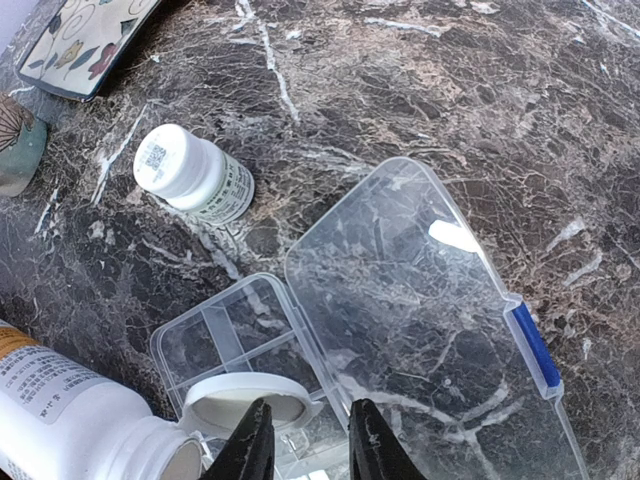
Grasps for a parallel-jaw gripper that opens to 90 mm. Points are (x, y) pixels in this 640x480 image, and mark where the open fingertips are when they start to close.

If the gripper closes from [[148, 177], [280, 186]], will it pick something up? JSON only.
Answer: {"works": true}

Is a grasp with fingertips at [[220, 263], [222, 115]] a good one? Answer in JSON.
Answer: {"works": true}

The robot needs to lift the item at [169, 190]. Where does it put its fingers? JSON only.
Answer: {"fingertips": [[175, 235], [241, 133]]}

